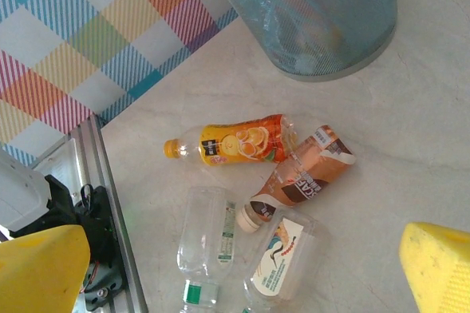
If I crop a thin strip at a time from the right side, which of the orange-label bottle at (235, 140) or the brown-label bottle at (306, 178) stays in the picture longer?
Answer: The orange-label bottle
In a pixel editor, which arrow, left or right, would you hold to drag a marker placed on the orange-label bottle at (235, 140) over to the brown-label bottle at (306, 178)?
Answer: Right
